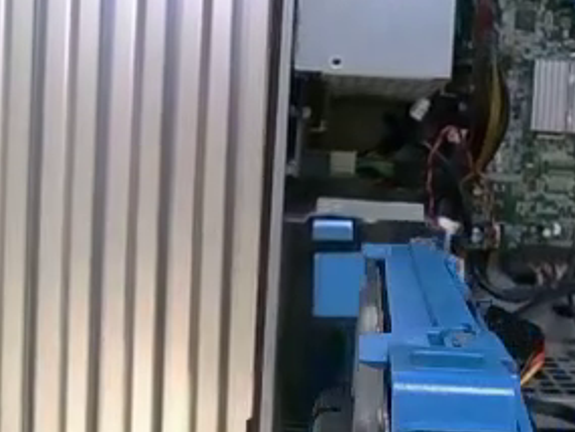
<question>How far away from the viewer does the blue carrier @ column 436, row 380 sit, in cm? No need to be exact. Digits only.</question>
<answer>11</answer>
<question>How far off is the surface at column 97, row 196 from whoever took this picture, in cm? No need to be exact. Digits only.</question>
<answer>50</answer>
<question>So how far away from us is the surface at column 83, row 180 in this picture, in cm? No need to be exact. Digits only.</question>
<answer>49</answer>
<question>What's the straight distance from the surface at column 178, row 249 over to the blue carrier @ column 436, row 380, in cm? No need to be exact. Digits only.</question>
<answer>40</answer>
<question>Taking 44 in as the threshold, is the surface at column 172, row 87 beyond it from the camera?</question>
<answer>Nope</answer>
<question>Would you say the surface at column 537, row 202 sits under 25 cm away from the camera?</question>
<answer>Nope</answer>
